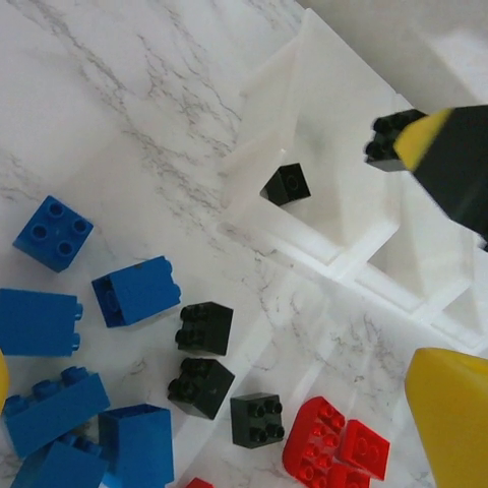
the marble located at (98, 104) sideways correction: left by 8 cm
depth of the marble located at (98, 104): 28 cm
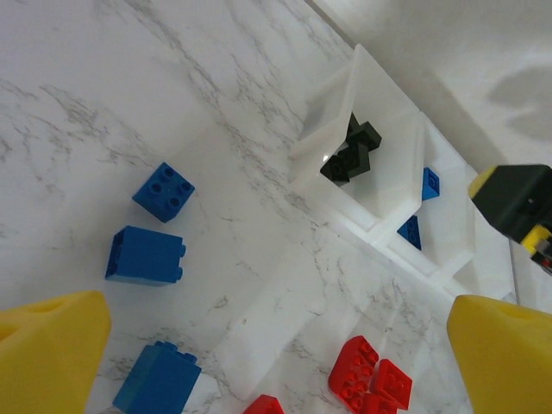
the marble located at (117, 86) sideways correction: left by 13 cm
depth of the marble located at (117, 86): 27 cm
